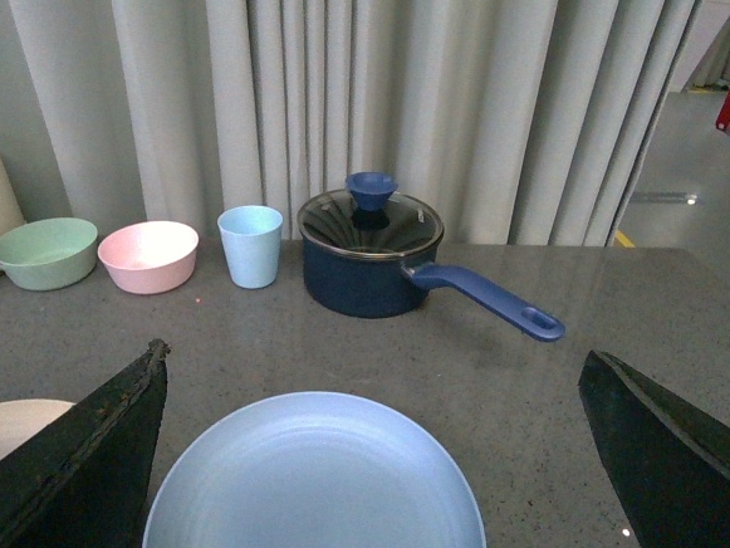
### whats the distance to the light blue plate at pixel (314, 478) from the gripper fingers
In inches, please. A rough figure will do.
Roughly 13 inches.

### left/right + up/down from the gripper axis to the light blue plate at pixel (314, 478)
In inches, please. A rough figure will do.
Left 1 inch, down 11 inches.

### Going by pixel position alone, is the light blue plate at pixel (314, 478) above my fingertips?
No.

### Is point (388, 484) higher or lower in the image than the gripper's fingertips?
In the image, point (388, 484) appears lower than the gripper's fingertips.

